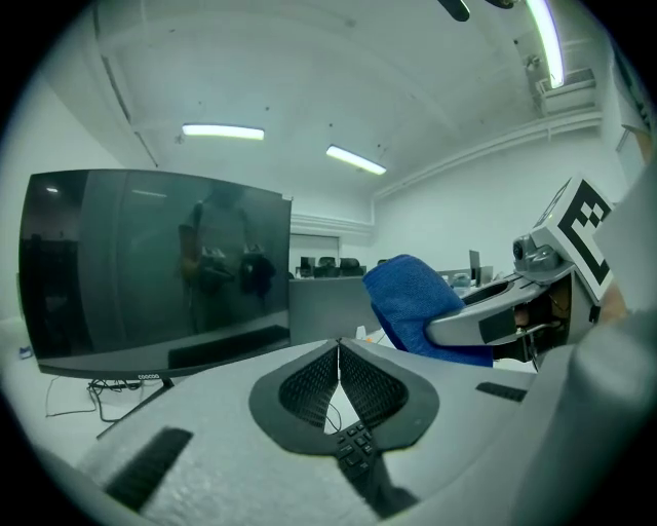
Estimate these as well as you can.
I'm trying to figure out if the spot at [382, 186] or the spot at [244, 149] is closer to the camera. Which?

the spot at [244, 149]

Where along the depth axis is the spot at [407, 173], counting from the camera?

approximately 3.11 m

Q: distance between the spot at [407, 173] and the spot at [320, 253]?

approximately 2.85 m

What's the camera's distance to the spot at [295, 188]?

approximately 3.18 m

